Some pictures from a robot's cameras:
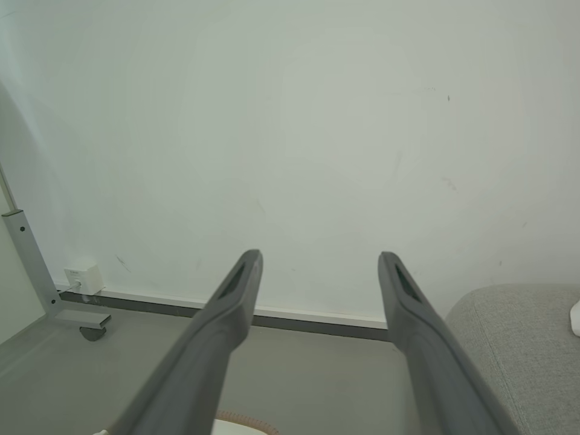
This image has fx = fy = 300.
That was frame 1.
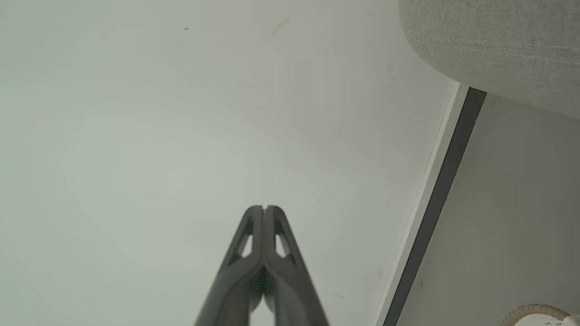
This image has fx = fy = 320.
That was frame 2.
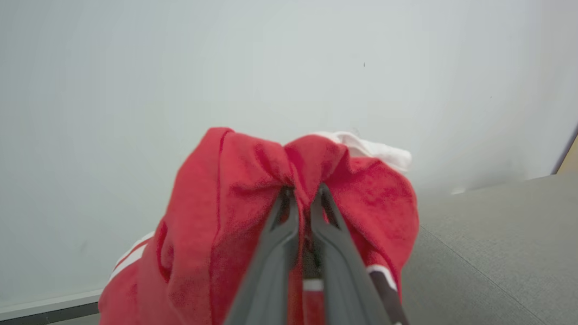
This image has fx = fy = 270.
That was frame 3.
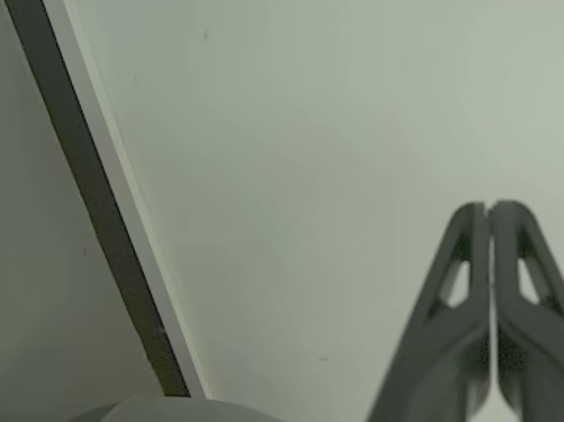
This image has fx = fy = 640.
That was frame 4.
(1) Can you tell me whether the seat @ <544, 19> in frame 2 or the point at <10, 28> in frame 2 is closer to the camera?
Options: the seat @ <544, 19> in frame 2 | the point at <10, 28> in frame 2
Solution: the seat @ <544, 19> in frame 2
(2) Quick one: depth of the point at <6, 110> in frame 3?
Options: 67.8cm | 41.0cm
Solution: 41.0cm
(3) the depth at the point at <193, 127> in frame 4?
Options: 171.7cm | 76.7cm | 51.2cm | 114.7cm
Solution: 76.7cm
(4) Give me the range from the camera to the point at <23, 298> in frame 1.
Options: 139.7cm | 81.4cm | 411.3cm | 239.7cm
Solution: 81.4cm
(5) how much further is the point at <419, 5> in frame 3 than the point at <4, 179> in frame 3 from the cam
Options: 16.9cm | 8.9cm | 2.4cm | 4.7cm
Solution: 16.9cm
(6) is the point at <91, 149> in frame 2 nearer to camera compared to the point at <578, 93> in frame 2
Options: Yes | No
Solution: No
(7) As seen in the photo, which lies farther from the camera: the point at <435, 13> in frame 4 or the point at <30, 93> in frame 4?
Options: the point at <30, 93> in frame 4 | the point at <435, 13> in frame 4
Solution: the point at <30, 93> in frame 4
